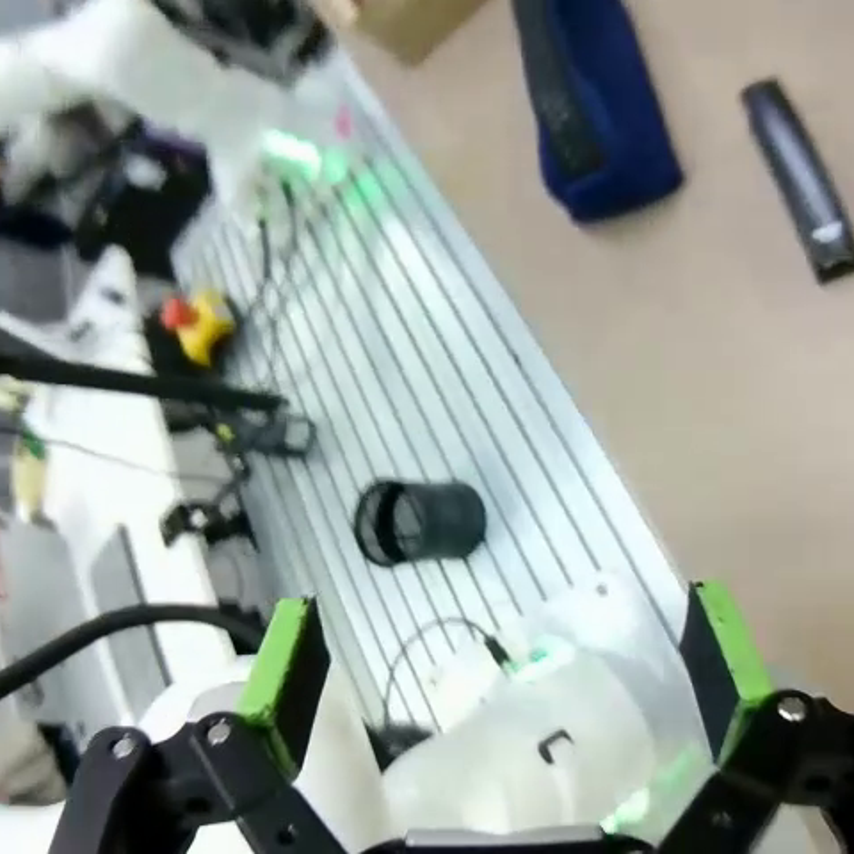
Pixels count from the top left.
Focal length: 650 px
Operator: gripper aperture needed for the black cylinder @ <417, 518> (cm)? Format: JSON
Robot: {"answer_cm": 6.9}
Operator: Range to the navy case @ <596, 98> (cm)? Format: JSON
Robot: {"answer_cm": 33.7}
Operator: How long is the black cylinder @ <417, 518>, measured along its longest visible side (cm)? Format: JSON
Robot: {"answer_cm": 12.4}
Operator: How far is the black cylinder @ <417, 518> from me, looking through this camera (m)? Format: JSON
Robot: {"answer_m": 0.566}
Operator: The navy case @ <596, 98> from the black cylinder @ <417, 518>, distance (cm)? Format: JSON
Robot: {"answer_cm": 37.0}
